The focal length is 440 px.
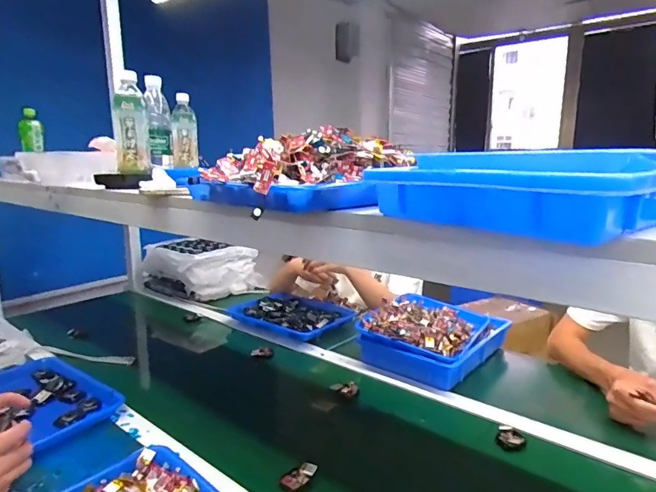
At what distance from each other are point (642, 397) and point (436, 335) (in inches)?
14.27

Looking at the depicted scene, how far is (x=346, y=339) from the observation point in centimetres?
109.5

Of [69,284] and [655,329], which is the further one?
[69,284]

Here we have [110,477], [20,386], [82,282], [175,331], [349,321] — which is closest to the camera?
[110,477]

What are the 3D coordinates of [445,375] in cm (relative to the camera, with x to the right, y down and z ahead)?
(23.2, 25.6, 86.6)

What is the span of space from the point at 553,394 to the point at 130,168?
3.101 ft

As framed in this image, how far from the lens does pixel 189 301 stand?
4.364 ft

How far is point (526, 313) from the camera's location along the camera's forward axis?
2.36 meters

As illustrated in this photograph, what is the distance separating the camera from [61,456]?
701 mm

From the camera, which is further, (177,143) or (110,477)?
(177,143)

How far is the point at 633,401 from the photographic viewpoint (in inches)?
28.04

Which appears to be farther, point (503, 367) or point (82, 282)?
point (82, 282)

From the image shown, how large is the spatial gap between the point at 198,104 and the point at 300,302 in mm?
1100

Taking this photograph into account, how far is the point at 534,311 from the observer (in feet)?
7.82

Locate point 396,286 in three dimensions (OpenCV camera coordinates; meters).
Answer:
(0.200, 0.117, 1.279)

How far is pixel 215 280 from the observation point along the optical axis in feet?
4.66

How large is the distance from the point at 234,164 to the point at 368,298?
0.69 meters

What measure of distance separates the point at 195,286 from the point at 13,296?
0.74m

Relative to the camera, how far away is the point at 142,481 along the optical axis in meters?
0.60

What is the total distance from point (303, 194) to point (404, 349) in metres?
0.60

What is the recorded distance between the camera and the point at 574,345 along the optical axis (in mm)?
920

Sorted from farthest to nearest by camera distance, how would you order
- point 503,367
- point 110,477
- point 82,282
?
point 82,282
point 503,367
point 110,477

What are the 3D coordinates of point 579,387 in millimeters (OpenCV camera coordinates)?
(517, 289, 899)
